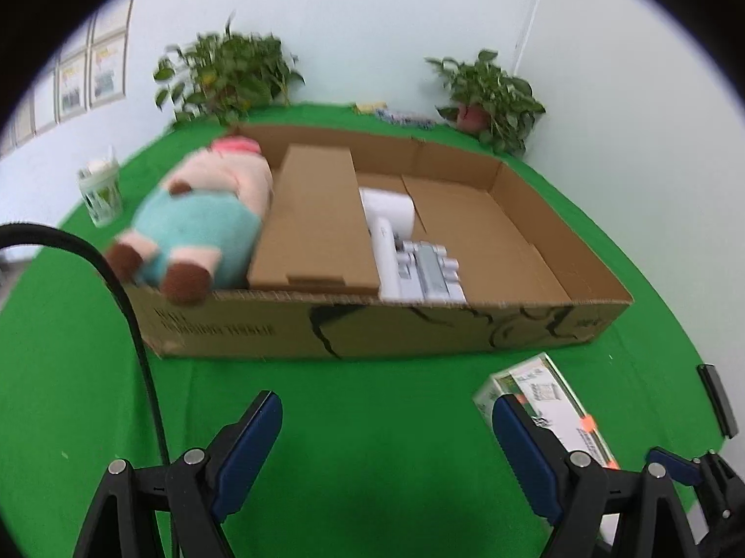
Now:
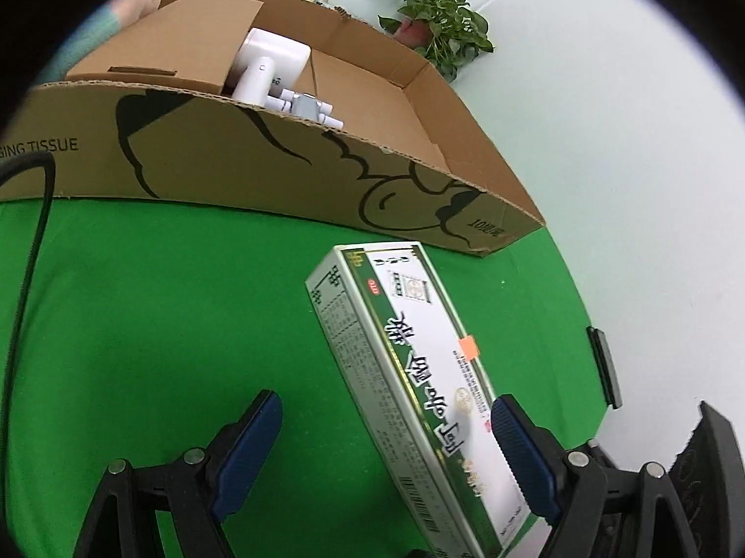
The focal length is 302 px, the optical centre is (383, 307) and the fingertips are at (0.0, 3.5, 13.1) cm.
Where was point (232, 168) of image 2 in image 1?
[399, 337]
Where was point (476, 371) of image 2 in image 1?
[595, 439]
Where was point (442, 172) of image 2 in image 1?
[543, 304]
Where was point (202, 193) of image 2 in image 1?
[374, 351]
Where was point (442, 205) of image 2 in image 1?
[549, 323]
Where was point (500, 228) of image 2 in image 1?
[598, 319]
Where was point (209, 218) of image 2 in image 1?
[386, 367]
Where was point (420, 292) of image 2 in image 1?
[551, 393]
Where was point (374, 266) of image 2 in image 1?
[519, 383]
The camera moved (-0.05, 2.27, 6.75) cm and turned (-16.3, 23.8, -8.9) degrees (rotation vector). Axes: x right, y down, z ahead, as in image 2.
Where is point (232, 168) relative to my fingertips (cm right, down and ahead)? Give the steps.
Same point in image 1: (399, 337)
Lens distortion: too large to triangulate
Estimated depth ≈ 11.1 cm
Right of the camera ≈ -6.7 cm
Down from the camera ≈ -6.2 cm
Offset = (right, down, depth) - fingertips = (-6.7, -6.2, 11.1) - (0.0, 3.5, 13.1) = (-6.7, -9.7, -2.0) cm
Between the fingers? no
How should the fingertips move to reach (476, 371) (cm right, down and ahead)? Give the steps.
Same point in image 1: (595, 439)
Lens distortion: too large to triangulate
Estimated depth ≈ 14.4 cm
Right of the camera ≈ 4.6 cm
Down from the camera ≈ 3.2 cm
Offset = (right, down, depth) - fingertips = (4.6, 3.2, 14.4) - (0.0, 3.5, 13.1) = (4.6, -0.3, 1.3) cm
Between the fingers? maybe
